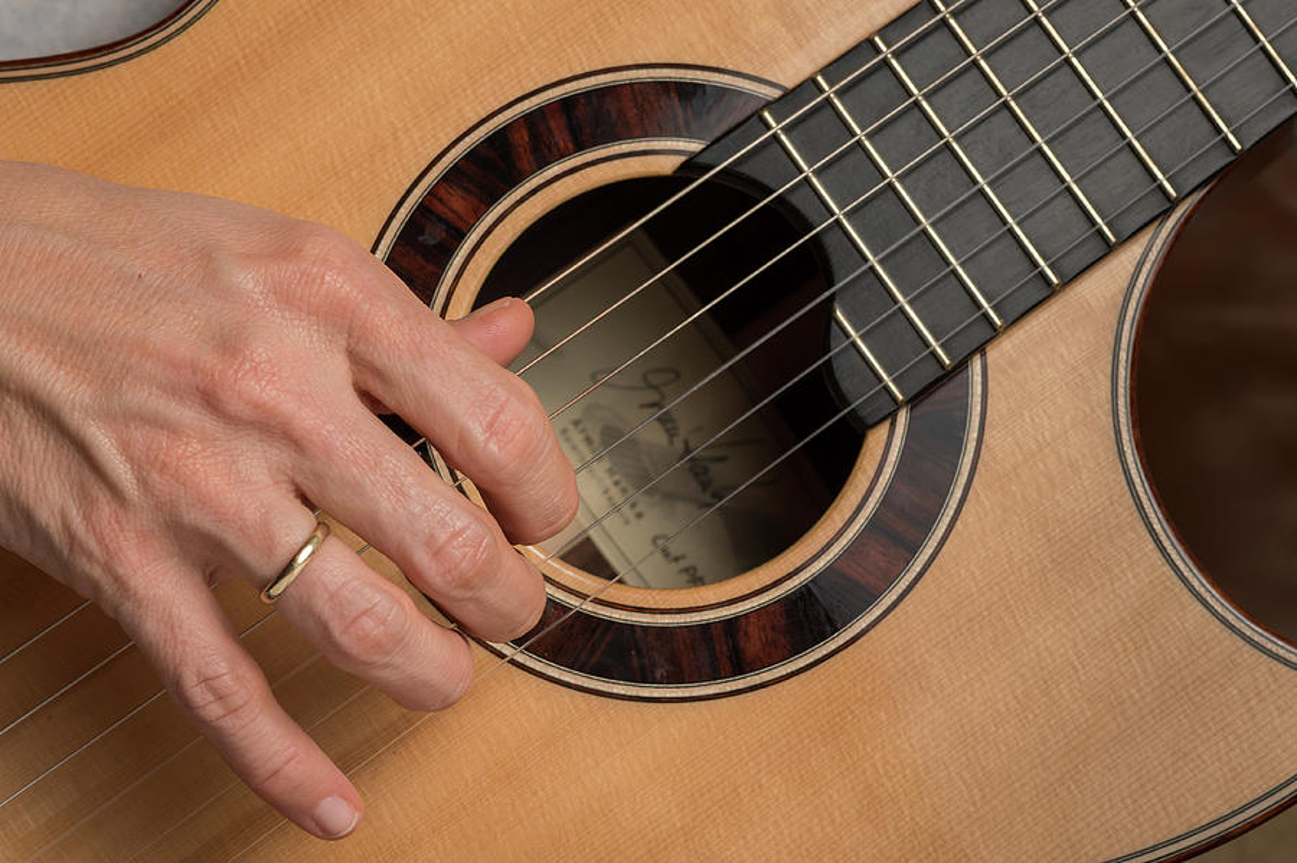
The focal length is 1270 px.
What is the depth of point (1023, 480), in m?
0.284
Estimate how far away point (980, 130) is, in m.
0.281
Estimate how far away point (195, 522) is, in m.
0.212
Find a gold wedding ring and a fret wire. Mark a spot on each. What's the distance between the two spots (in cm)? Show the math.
Gold wedding ring: at (296, 564), depth ≈ 21.2 cm
Fret wire: at (859, 247), depth ≈ 27.9 cm
Gap in the image plane ≈ 12.2 cm
Depth gap = 27.9 − 21.2 = 6.7 cm
Distance = √(gap in the image plane² + depth gap²) = √(12.2² + 6.7²) = 13.9 cm
